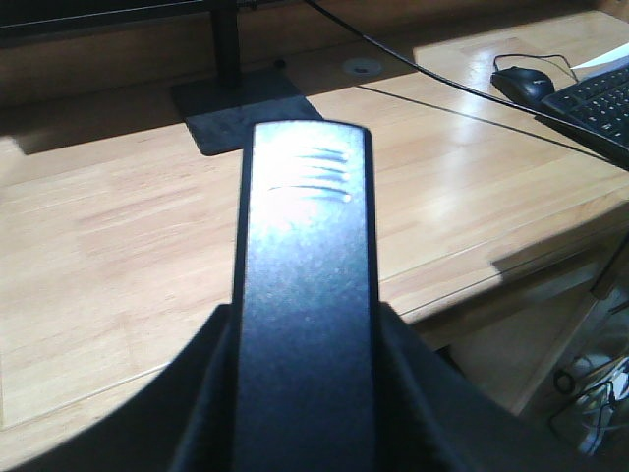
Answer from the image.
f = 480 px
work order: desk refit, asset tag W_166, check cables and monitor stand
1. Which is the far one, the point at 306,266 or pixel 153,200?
Pixel 153,200.
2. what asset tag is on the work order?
it's W_166
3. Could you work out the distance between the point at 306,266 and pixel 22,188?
Roughly 55.1 cm.
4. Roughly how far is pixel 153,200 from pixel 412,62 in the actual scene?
Roughly 49.5 cm.
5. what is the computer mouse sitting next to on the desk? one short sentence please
the mouse is next to a black keyboard.
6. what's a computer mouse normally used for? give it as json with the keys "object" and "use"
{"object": "computer mouse", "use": "moving the pointer and clicking on a computer screen"}
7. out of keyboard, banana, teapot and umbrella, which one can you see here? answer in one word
keyboard
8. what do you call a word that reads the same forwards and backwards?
a palindrome
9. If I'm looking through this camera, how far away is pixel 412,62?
Roughly 80.5 cm.
